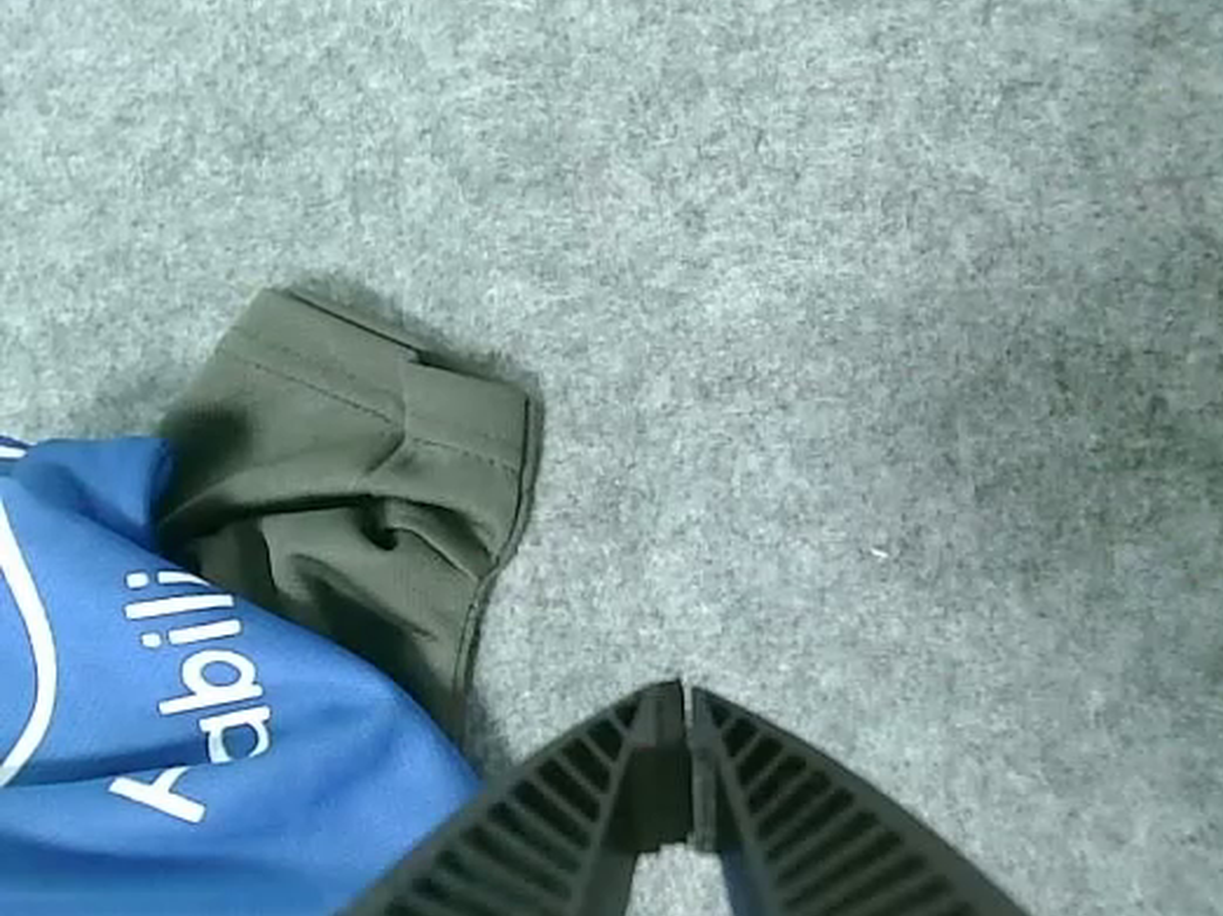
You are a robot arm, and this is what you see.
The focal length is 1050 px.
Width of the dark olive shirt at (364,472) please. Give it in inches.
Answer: 3.3 inches
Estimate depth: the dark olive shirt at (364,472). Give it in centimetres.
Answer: 22.4 centimetres
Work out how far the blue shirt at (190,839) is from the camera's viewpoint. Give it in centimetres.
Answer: 20.2 centimetres
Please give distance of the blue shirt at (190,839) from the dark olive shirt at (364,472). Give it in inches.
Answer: 3.1 inches
